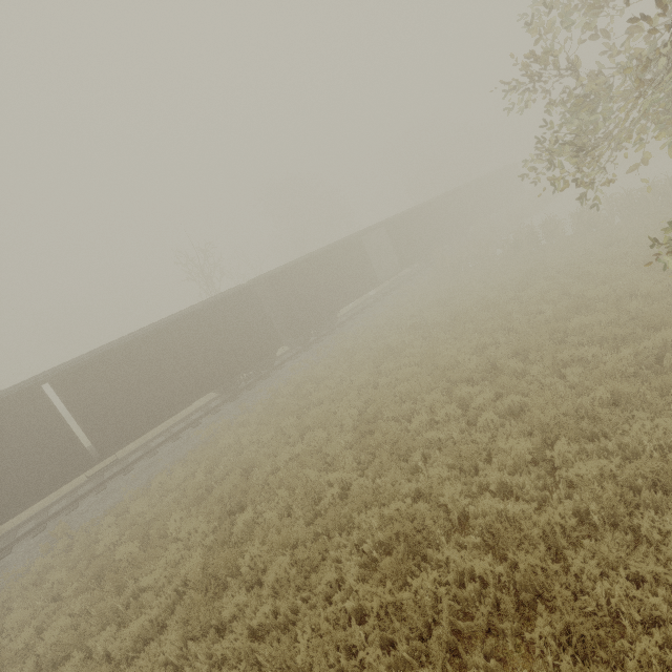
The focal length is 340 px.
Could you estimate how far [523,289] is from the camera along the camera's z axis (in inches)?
583

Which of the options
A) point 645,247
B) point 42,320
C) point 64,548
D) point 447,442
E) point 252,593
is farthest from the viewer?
point 42,320

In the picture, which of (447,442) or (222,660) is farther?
(447,442)

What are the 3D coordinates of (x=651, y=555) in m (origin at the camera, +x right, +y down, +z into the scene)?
(4.00, 2.79, 4.26)

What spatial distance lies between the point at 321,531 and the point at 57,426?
36.0ft

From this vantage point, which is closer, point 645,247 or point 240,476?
point 240,476

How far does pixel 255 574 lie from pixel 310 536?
1.24 metres

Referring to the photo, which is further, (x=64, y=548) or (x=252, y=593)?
(x=64, y=548)

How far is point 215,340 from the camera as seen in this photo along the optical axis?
1595 centimetres

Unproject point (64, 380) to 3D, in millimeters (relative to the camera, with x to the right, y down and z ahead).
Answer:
(-9965, 1638, 12336)

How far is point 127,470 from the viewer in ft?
45.5

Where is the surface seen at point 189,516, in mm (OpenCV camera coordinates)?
(-4152, 5104, 9523)

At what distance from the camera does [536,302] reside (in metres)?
12.9

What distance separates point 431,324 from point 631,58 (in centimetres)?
1116

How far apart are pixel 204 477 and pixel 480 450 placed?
8.54 meters

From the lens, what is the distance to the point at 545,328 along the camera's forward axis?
34.0ft

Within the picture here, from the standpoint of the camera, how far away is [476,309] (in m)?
15.2

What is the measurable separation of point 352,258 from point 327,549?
58.2 ft

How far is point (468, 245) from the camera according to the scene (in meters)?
25.1

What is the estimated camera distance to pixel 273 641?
17.9 feet

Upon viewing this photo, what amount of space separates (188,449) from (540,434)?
12.9 meters

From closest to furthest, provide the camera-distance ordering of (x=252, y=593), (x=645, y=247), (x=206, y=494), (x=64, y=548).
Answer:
(x=252, y=593) → (x=206, y=494) → (x=64, y=548) → (x=645, y=247)
